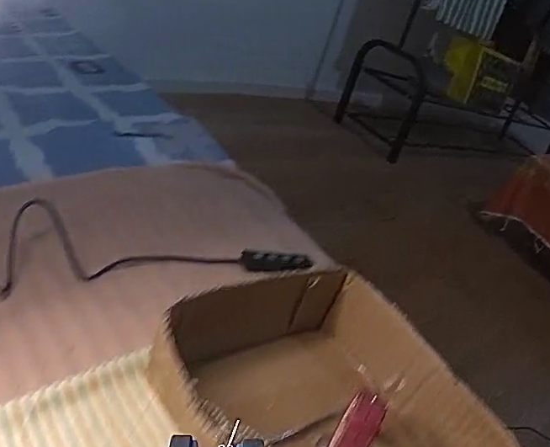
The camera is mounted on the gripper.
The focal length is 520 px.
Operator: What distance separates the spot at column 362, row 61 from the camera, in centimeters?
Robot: 187.4 cm
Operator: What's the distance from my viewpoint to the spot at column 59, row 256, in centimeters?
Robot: 41.1 cm
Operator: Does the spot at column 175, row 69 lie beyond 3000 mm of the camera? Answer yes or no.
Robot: No
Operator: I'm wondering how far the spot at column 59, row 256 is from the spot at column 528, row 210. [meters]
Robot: 1.478 m
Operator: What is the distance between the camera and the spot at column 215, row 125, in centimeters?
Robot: 164.5 cm
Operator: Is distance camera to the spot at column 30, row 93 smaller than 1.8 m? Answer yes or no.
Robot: Yes
